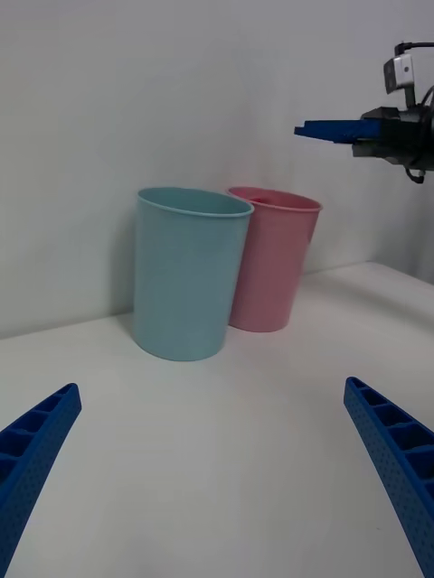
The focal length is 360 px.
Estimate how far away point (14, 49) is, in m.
0.408
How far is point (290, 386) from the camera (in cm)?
47.2
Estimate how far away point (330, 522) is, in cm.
30.5
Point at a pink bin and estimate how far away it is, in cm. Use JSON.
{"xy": [279, 236], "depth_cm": 53.1}
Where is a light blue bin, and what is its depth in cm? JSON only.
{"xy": [189, 257], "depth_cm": 43.5}
